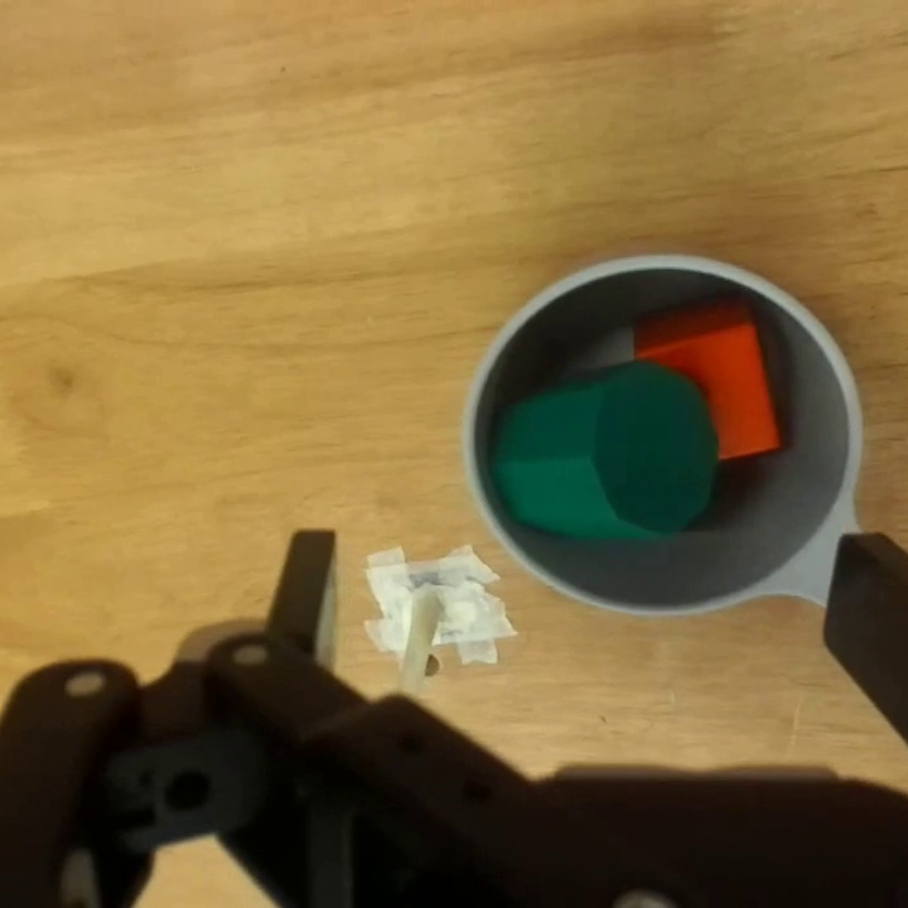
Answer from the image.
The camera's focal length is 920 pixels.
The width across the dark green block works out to 0.051 m.
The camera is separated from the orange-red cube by 0.219 m.
